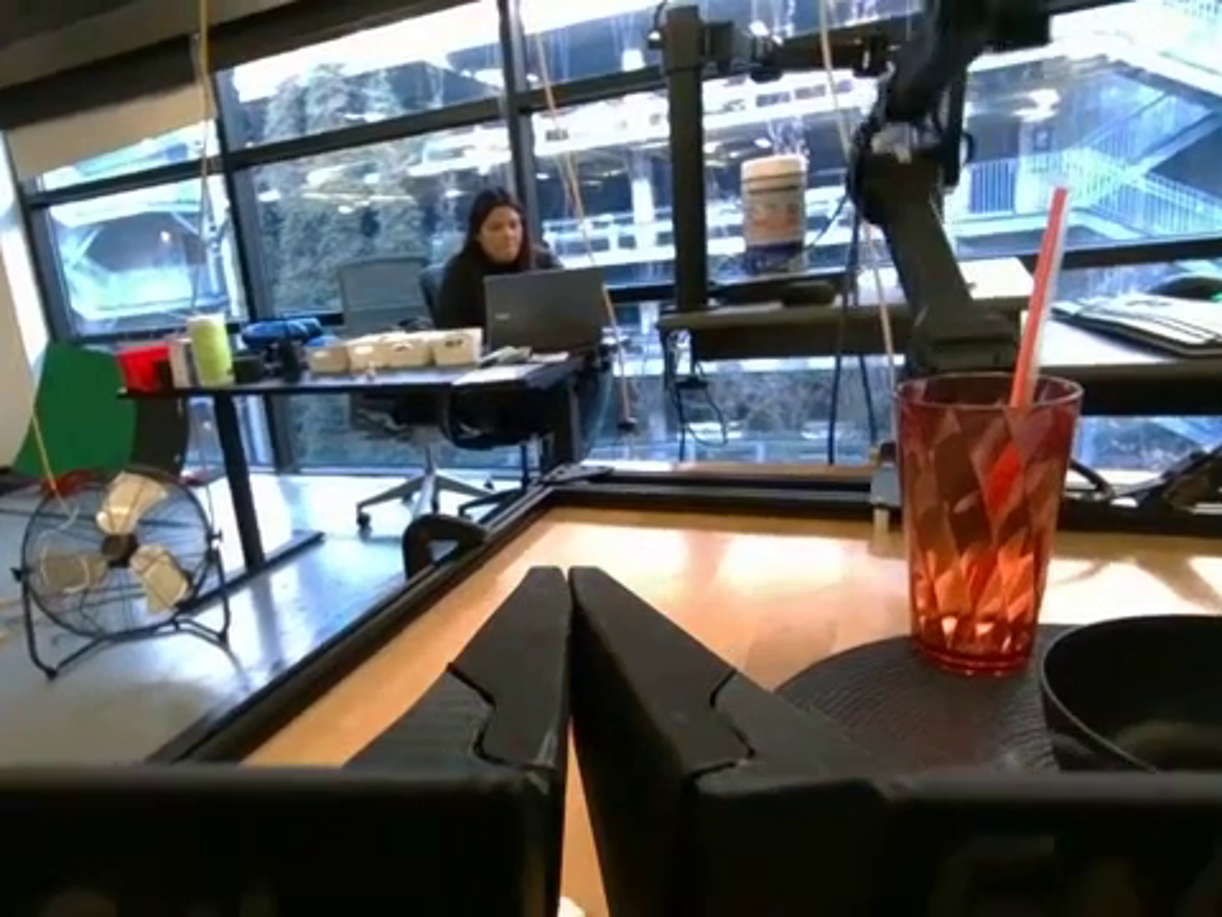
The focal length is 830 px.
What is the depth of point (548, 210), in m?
3.492
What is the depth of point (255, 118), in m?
3.885
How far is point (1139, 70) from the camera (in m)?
2.633
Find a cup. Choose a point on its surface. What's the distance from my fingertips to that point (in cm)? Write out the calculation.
Where the fingertips would meet: at (567, 610), depth ≈ 11.0 cm
Cup: at (983, 454), depth ≈ 43.9 cm
Forward = object depth - fingertip depth = 43.9 - 11.0 = 32.9 cm
Right of the fingertips ≈ 25.5 cm
Down from the fingertips ≈ -2.5 cm
Total distance = sqrt(forward^2 + right^2 + down^2) = sqrt(32.9^2 + 25.5^2 + (-2.5)^2) = 41.7 cm
